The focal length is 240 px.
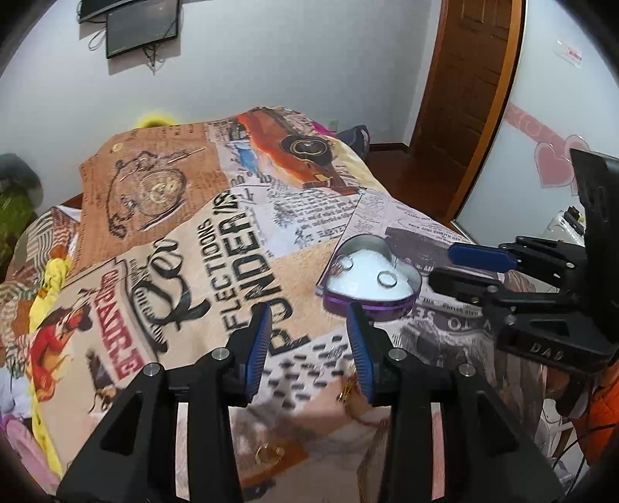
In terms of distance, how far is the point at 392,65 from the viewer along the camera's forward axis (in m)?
1.367

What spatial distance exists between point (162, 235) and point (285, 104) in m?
1.300

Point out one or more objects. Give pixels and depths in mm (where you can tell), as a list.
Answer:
- wooden door (469, 92): 1196 mm
- gold ring (268, 453)

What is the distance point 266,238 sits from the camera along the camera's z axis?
0.292 metres

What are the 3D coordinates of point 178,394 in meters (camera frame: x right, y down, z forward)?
(-0.045, 0.049, 0.061)

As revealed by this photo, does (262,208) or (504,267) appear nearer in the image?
(504,267)

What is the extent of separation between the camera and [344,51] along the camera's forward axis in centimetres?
116.9

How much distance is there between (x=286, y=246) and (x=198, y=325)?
0.140 m

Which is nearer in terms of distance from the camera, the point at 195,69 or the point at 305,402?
the point at 305,402

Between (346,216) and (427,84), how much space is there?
2038mm

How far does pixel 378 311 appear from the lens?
21.3 centimetres

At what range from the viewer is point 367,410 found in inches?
6.13

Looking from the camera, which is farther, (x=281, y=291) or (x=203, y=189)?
(x=203, y=189)

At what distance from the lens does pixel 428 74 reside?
1429 millimetres

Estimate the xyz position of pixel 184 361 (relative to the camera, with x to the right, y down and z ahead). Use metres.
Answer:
(-0.118, 0.106, 0.185)

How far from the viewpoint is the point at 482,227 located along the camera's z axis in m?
1.046

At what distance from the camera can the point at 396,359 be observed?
0.069 m

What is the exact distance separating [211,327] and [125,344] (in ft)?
0.371
